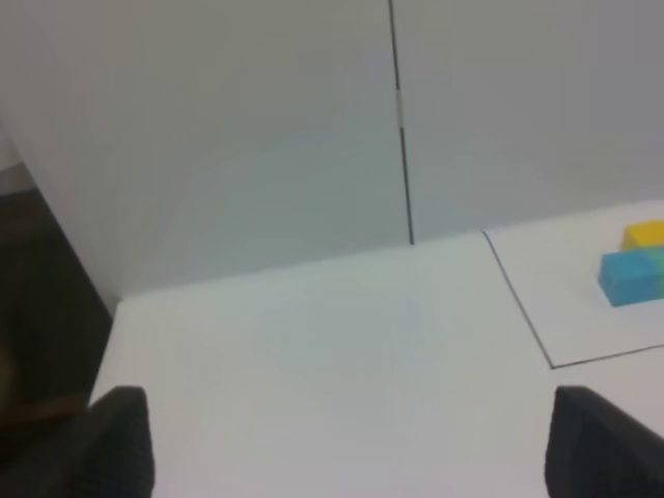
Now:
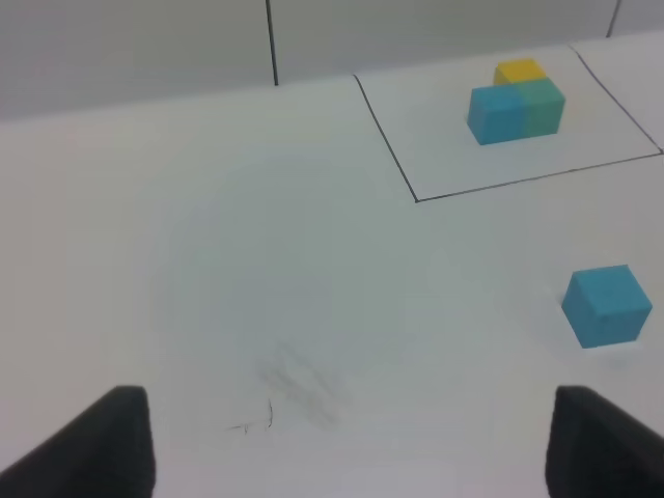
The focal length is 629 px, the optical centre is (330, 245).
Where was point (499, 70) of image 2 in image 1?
[628, 232]
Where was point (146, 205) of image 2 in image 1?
[304, 369]
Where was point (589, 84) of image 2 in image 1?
out of view
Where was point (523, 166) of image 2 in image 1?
[659, 332]
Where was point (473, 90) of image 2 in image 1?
[603, 256]
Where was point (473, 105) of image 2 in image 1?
[604, 267]
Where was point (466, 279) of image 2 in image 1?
hidden
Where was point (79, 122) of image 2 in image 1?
[242, 284]
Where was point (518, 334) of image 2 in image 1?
out of view
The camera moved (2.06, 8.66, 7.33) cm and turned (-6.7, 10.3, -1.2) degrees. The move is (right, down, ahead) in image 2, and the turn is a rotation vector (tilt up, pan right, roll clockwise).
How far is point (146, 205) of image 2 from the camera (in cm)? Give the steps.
In image 1: (304, 369)
Lens distortion: small
Without the rotation = (304, 369) rotated by (6.7, -10.3, 1.2) degrees = (188, 294)
Disparity in y = 294 - 205 = 89 px
Pixels from centre = 294 - 245 = 49 px
Depth = (focal length * move down - pixels from centre * move ahead) / disparity = (629 * 8.66 - 49 * 7.33) / 89 = (5447.14 - 359.17) / 89 = 5087.97 / 89 = 57.2 cm
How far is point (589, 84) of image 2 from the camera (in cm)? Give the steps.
In image 1: out of view, so can't triangulate
Depth by eye ~ 68.5 cm
